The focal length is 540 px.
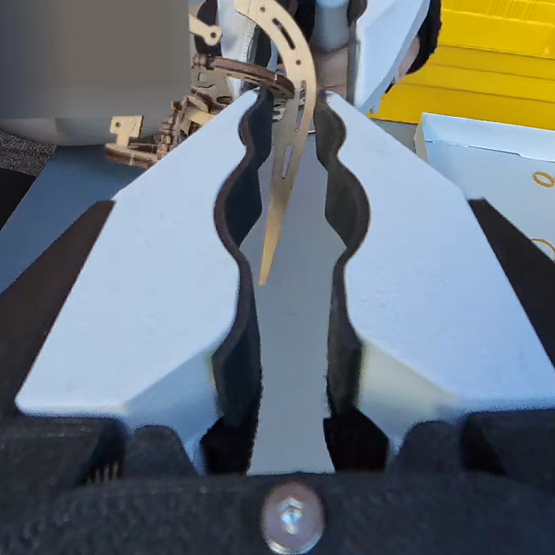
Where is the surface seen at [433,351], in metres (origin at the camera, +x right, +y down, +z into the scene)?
(0.020, 0.009, 0.073)

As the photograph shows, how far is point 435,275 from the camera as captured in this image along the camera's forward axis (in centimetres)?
8.1

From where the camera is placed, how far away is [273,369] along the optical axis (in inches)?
14.47

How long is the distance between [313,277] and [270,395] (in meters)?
0.095

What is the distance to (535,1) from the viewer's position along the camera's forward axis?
1.977ft

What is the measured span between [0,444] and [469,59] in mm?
504

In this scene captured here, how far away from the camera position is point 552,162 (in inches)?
20.81

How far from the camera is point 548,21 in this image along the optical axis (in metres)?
0.621

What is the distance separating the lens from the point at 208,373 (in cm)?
7.4

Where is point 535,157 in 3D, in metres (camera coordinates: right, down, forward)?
(0.264, -0.122, 0.530)

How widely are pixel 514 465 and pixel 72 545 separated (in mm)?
44

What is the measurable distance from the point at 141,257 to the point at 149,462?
0.032m

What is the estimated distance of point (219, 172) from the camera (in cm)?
10.0

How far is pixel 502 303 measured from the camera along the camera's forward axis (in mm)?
78

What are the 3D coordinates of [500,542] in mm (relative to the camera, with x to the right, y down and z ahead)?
(20, 23, 55)

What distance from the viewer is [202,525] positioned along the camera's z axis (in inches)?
2.25

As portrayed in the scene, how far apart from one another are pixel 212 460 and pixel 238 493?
283 millimetres
